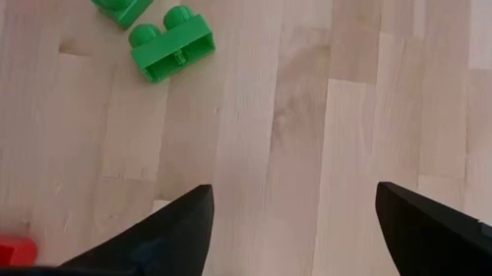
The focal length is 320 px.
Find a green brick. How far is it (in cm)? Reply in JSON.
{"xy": [166, 51], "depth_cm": 24.4}
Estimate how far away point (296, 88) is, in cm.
28.9
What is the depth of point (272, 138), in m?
0.28
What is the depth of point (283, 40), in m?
0.29
